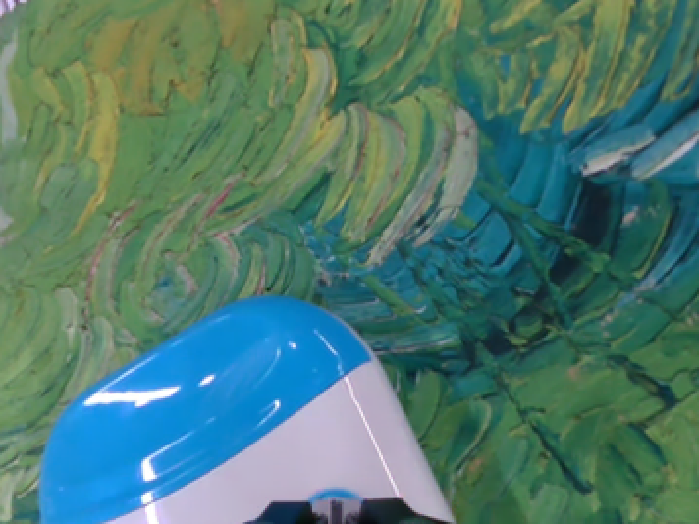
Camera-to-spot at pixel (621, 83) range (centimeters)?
27.2

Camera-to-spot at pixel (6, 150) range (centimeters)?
38.2

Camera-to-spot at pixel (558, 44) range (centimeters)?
28.1

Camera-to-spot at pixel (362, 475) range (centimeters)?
28.0

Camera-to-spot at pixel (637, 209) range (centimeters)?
27.0

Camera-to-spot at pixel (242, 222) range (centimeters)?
33.2

